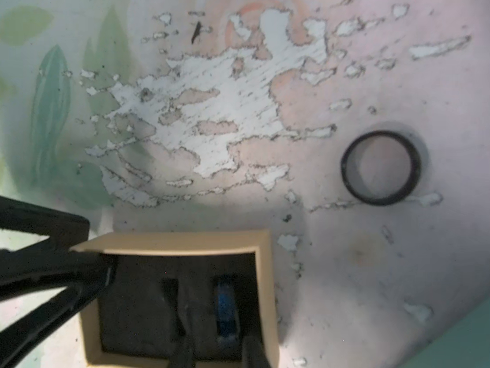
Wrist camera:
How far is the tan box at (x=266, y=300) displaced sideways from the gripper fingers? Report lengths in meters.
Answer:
right by 0.019 meters
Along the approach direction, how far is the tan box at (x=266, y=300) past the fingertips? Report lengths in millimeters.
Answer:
approximately 16 millimeters
